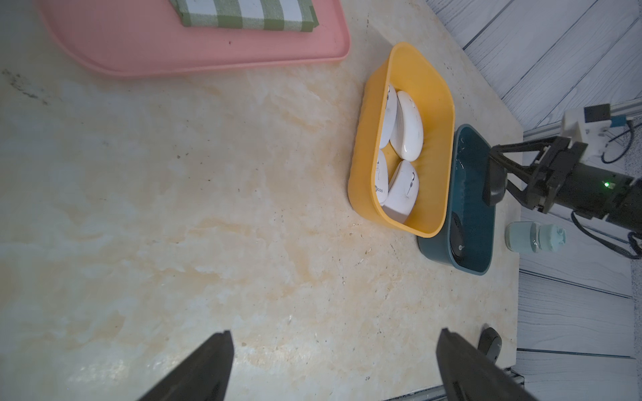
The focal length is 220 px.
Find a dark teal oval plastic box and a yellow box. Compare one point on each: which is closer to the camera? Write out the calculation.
Dark teal oval plastic box: at (471, 148), depth ~ 45.7 cm
Yellow box: at (406, 70), depth ~ 33.5 cm
Comparison: 33.5 < 45.7
Answer: yellow box
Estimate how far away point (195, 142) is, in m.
0.217
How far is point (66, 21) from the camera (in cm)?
16.8
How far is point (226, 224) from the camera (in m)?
0.230
